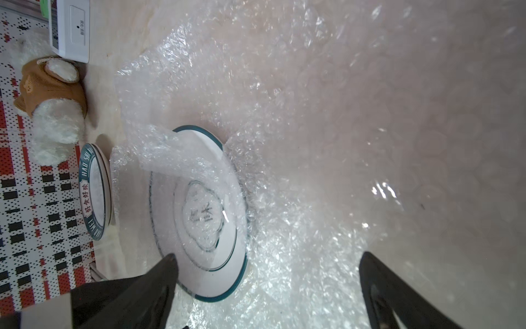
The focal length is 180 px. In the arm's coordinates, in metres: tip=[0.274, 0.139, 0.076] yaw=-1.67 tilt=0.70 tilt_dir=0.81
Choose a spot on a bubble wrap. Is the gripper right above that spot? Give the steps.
Bubble wrap: at (360, 102)
Spot straight below the gripper: (308, 226)
Gap right in the image: about 0.035 m
Gap up in the image: about 0.087 m
Image right, in the arm's axes = (cos(yaw), sin(yaw)) = (cos(-1.67), sin(-1.67)) = (-0.099, -0.995)
Image up, in the arm's axes = (-sin(yaw), cos(yaw)) = (0.995, -0.099)
Move = gap right * image right + gap up * image up = 0.035 * (-0.099, -0.995) + 0.087 * (0.995, -0.099) = (0.083, -0.043) m
Goal = tip + move = (0.274, 0.139) + (0.083, -0.043) = (0.357, 0.096) m
Distance to move = sqrt(0.083^2 + (-0.043)^2) = 0.093 m
Lined up (within 0.02 m)? 0.093 >= 0.02, so no
